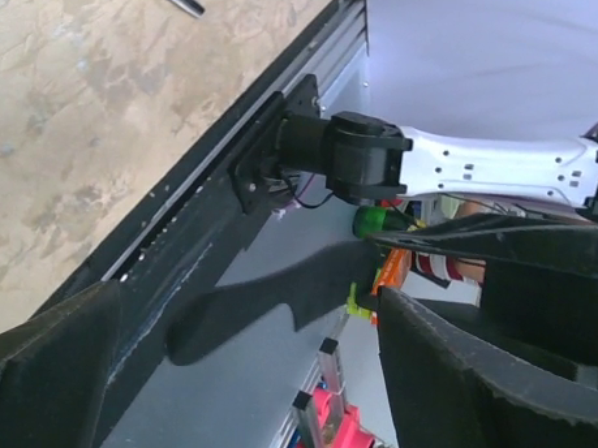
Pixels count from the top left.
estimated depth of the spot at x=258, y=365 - 69.9 centimeters
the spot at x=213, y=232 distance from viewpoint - 51.4 centimeters
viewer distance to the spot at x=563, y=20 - 64.4 centimeters
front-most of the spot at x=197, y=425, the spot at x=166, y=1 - the spot at x=166, y=1
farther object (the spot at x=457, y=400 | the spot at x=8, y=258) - the spot at x=8, y=258
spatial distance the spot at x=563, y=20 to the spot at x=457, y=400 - 70.2 centimeters
